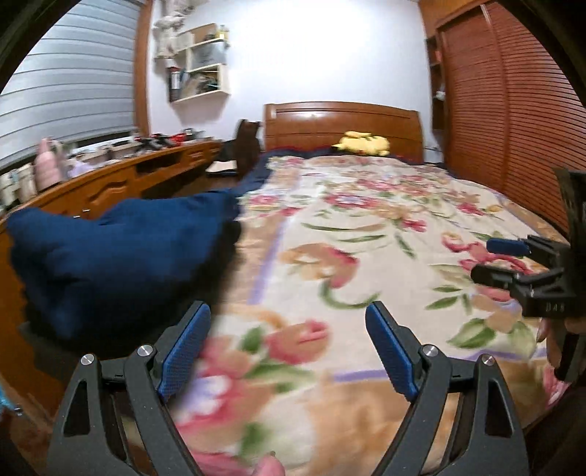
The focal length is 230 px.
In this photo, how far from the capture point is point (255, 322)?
294 mm

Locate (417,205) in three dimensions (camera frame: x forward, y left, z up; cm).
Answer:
(71.9, -47.5, 14.6)

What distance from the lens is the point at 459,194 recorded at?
85.8 centimetres

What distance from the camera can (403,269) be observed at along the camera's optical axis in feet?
1.257

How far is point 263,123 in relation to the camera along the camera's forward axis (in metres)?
1.797

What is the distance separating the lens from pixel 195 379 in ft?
0.673

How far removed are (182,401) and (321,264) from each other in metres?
0.327

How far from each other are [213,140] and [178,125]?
43.3 centimetres

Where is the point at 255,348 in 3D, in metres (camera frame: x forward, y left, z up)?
(0.250, 0.038, -0.124)

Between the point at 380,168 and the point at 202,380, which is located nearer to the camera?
the point at 202,380

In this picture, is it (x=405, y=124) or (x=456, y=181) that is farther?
(x=405, y=124)

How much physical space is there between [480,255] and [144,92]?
210.2cm

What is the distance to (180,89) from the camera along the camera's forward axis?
1516 mm

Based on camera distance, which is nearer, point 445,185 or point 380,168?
point 445,185

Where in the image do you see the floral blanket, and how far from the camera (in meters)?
(366, 238), 0.509 meters

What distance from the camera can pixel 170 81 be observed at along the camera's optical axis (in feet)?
4.661

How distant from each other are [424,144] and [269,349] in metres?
2.325

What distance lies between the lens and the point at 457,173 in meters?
1.339

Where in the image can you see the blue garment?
(109, 256)
